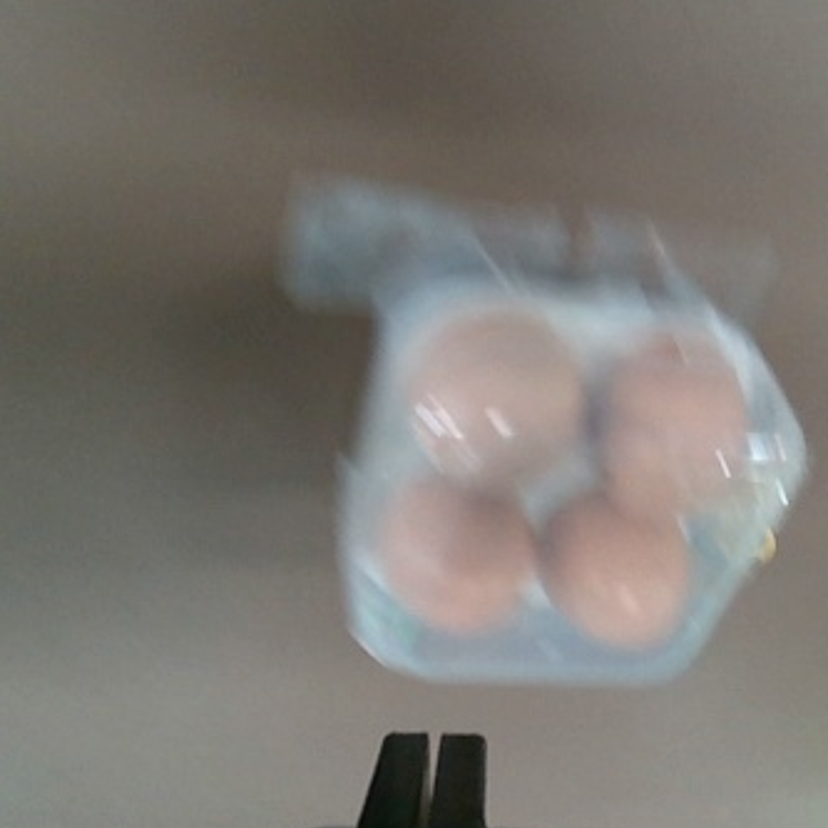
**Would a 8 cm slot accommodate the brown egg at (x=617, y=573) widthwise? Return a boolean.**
True

